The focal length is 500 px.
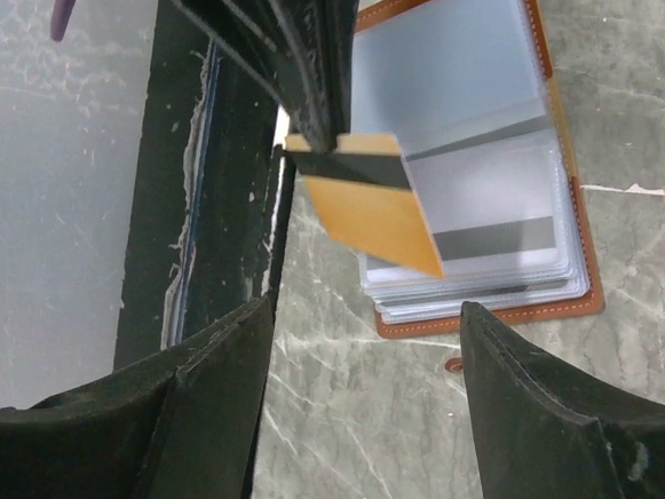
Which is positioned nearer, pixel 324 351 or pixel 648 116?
pixel 648 116

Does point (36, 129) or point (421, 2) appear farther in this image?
point (36, 129)

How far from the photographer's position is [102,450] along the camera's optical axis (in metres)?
0.06

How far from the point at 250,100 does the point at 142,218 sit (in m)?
0.11

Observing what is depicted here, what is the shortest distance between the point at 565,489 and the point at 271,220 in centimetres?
24.1

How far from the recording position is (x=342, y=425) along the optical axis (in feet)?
0.85

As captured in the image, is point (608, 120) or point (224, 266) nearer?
point (608, 120)

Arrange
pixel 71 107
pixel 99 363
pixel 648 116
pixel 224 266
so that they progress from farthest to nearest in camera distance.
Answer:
pixel 71 107 → pixel 99 363 → pixel 224 266 → pixel 648 116

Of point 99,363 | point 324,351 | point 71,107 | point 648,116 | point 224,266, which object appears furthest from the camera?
point 71,107

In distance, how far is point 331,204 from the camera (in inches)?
7.71

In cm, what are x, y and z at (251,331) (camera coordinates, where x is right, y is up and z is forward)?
(-2.0, -2.1, 12.8)

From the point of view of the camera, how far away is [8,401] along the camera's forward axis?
0.41m

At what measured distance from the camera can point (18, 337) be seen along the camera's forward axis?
1.342 ft

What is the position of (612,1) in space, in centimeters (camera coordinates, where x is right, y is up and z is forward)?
(11.9, 10.6, 19.9)

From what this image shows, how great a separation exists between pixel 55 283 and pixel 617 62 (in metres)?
0.39

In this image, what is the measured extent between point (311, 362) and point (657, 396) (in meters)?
0.17

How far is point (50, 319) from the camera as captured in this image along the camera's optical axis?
0.39 metres

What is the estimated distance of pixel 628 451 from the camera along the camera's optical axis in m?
0.04

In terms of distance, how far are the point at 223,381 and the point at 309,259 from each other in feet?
0.56

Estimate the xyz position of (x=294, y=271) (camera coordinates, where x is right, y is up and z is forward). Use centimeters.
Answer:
(-2.0, -1.2, 27.9)

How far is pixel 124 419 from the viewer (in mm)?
69

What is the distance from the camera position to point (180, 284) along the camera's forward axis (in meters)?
0.32

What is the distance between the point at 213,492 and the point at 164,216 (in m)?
0.25
